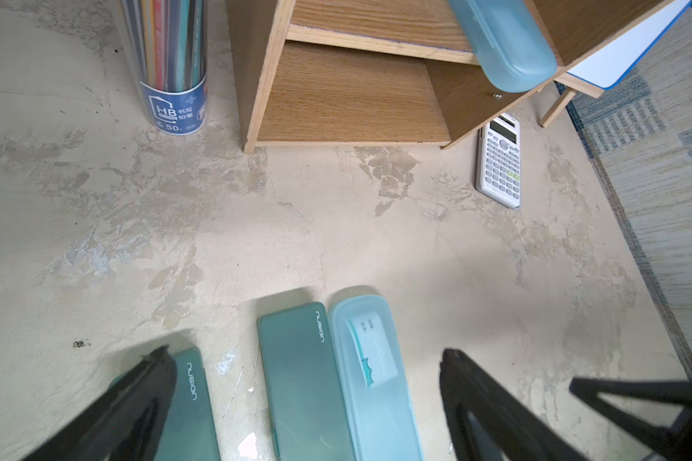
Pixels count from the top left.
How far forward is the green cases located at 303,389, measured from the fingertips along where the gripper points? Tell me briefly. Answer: 93 millimeters forward.
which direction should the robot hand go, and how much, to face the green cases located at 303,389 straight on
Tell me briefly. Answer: Roughly 7 millimeters left and 167 millimeters down.
